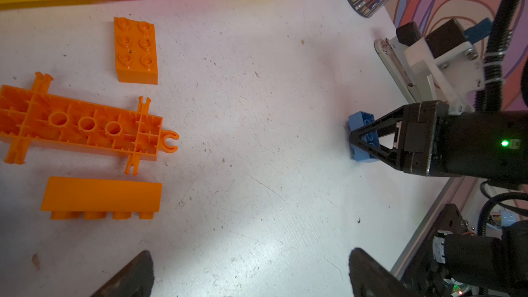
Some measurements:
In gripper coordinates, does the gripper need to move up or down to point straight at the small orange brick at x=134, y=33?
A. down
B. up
B.
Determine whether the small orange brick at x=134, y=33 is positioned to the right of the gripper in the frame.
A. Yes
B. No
B.
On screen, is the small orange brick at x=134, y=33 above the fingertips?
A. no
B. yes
B.
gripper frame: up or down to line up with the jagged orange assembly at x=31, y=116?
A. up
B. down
A.
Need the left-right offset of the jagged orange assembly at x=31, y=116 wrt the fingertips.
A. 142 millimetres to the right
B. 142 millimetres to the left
B.
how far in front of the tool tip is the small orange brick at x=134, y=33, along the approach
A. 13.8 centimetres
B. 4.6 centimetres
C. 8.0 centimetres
A.
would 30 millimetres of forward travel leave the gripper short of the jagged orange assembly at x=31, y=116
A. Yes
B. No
A.
